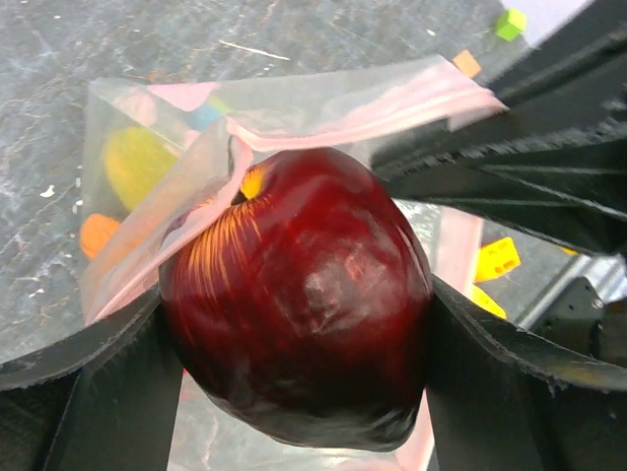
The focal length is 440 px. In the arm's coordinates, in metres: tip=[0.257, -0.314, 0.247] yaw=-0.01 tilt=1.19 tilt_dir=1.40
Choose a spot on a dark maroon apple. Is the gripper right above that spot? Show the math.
Dark maroon apple: pixel (297, 288)
Spot straight below the gripper: (306, 283)
Gap right in the picture: about -0.020 m
Gap up in the picture: about -0.009 m
Picture right, in the arm's axes = (cos(yaw), sin(yaw)) = (cos(-0.01), sin(-0.01)) = (1.000, -0.010)
Picture up, in the arm's axes = (-sin(yaw), cos(yaw)) = (0.010, 1.000)
Move = gap right * picture right + gap up * picture up = -0.020 * (1.000, -0.010) + (-0.009) * (0.010, 1.000) = (-0.020, -0.009) m
New position = tip + move = (0.257, -0.314) + (-0.020, -0.009) = (0.237, -0.323) m
Distance to move = sqrt((-0.020)^2 + (-0.009)^2) = 0.022 m
Lined up (within 0.02 m)? 0.022 >= 0.02, so no
